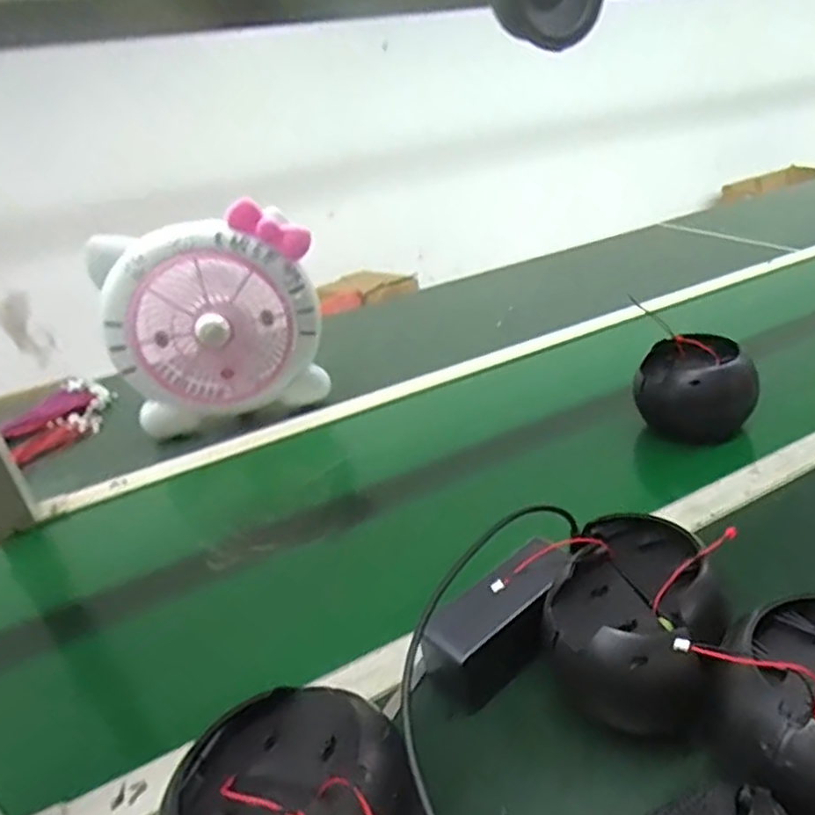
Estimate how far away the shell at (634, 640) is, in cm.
47.3
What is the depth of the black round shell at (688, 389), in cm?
78.1
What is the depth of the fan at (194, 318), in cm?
93.9
